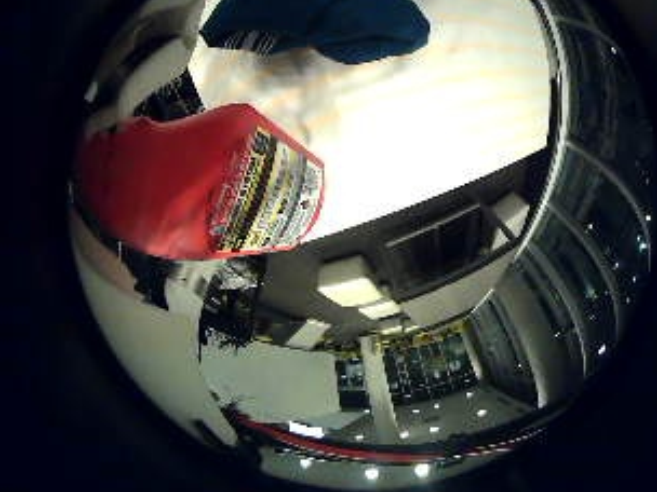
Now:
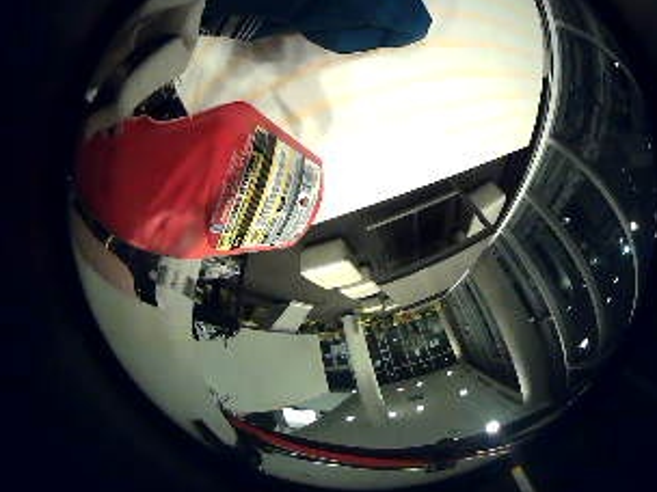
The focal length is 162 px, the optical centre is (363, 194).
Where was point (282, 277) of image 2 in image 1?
[299, 293]
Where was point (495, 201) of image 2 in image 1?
[519, 213]
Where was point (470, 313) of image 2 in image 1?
[493, 333]
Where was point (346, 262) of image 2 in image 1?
[365, 279]
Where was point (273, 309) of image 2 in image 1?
[289, 326]
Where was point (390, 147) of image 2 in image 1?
[402, 155]
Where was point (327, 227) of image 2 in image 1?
[343, 241]
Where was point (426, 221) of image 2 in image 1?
[448, 237]
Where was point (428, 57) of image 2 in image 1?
[433, 65]
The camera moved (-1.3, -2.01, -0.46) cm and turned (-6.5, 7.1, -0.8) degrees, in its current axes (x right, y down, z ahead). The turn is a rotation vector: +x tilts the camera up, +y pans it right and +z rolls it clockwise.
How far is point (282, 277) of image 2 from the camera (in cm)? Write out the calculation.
Same point in image 1: (299, 293)
Lens distortion: too large to triangulate
Depth ≈ 205.1 cm
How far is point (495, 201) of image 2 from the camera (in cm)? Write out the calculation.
Same point in image 1: (519, 213)
Lens distortion: too large to triangulate
Depth ≈ 141.3 cm
